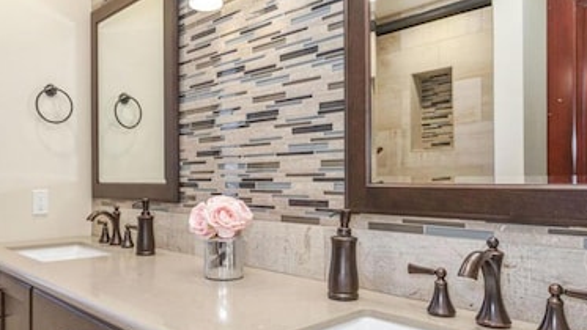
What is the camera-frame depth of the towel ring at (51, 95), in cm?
237.3
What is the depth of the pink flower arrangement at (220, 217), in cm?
141.6
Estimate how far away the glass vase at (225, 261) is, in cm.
143.6
